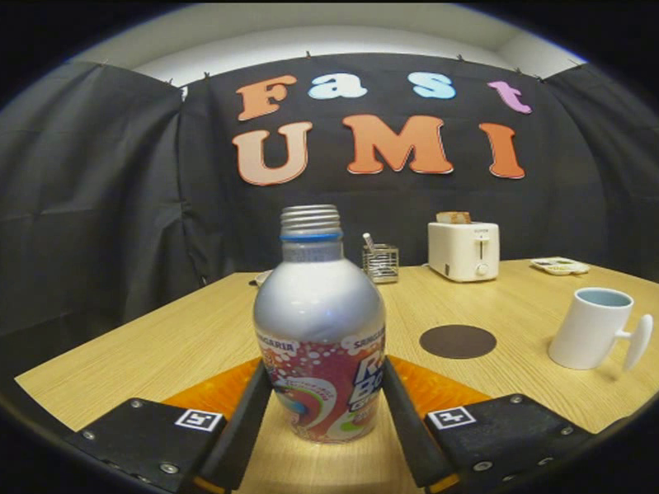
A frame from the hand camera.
how far is the toaster at column 463, row 250 from the dark round coaster at column 458, row 341 in real life
Report lengths in m. Tell me briefly.
Around 0.294 m, point to point.

With the gripper opened to 0.08 m, will the bottle fit between the fingers?
Yes

What's farther from the viewpoint: the toaster or the bottle? Answer in a sentence.
The farther one is the toaster.

The dark round coaster — depth (m)? Answer in a sentence.
I'd say 0.281 m.

